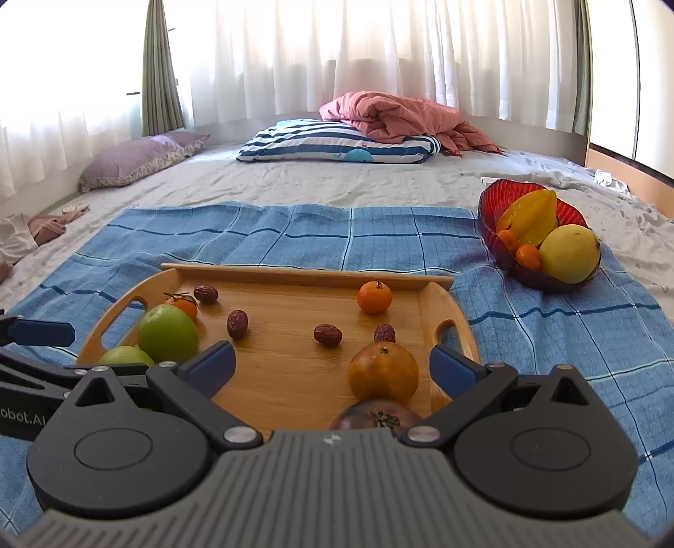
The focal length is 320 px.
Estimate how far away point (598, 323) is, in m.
0.273
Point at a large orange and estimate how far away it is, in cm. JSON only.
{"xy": [384, 369], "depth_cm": 20.2}
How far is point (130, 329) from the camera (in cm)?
28.9
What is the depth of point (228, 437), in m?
0.054
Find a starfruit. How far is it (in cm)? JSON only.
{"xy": [530, 217], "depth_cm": 37.4}
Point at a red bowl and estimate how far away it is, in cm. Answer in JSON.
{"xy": [501, 193], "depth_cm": 43.6}
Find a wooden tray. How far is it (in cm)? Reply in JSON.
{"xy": [289, 381], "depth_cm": 24.7}
